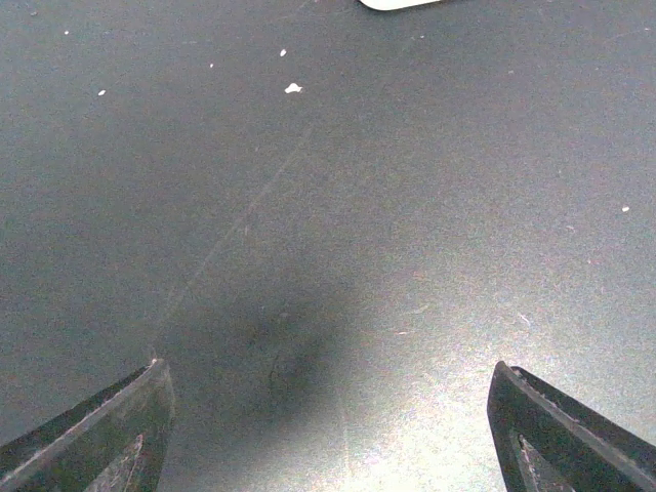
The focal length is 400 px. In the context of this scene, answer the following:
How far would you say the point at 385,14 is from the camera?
186mm

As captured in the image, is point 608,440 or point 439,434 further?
point 439,434

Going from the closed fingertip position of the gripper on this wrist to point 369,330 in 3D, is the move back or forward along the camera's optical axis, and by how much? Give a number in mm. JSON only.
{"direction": "forward", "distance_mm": 63}

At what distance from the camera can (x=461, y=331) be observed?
16.2 centimetres

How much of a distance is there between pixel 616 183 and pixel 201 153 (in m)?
0.185

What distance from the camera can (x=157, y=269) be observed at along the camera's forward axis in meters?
0.155

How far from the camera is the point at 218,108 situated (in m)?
0.170

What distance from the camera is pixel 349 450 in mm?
150

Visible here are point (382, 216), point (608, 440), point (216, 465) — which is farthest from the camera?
point (382, 216)

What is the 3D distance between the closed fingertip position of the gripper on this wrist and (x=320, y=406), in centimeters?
6.2

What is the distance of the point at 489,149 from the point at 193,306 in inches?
5.61

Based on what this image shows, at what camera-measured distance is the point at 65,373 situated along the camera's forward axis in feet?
0.476

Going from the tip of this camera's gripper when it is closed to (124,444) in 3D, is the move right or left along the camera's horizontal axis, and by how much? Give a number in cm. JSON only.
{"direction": "left", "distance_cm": 3.8}

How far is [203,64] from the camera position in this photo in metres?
0.173

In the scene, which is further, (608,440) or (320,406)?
(320,406)

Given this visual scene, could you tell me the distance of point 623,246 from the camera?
6.95 inches

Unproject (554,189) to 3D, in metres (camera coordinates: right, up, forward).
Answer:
(0.100, 0.027, 0.178)

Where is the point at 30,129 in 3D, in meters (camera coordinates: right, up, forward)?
(-0.120, 0.048, 0.160)

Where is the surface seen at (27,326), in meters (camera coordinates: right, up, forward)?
(-0.112, -0.029, 0.147)

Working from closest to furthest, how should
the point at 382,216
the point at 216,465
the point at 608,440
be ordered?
the point at 608,440, the point at 216,465, the point at 382,216

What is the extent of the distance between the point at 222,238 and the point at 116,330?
0.052 metres

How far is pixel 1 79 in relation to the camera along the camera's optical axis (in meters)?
0.163

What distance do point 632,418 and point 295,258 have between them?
6.02 inches

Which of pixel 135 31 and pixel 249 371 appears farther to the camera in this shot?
pixel 135 31

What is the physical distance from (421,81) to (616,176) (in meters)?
0.100

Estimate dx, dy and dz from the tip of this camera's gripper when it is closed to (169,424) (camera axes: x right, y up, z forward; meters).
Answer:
(-0.038, -0.008, -0.003)

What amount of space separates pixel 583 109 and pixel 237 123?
0.160 metres
